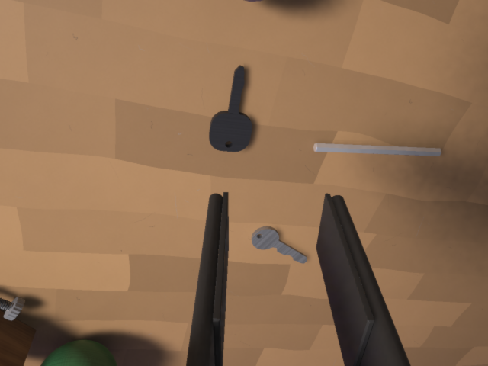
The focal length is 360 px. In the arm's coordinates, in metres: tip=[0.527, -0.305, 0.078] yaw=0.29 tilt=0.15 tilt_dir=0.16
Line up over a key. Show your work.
Key: at (232, 120)
Spot straight below the gripper: (231, 96)
Gap right in the image ~ 0.001 m
Gap up in the image ~ -0.014 m
Image right, in the arm's axes = (cos(yaw), sin(yaw)) = (cos(0.29), sin(0.29)) = (0.958, 0.286)
Image up, in the arm's axes = (-sin(yaw), cos(yaw)) = (-0.286, 0.958)
Move = gap right * image right + gap up * image up = 0.001 * (0.958, 0.286) + (-0.014) * (-0.286, 0.958) = (0.005, -0.013) m
Target = tip + move = (0.527, -0.305) + (0.005, -0.013) = (0.532, -0.318) m
Length of the move = sqrt(0.005**2 + (-0.013)**2) = 0.014 m
Lined up before the move (within 0.02 m)? 0.014 < 0.02, so yes
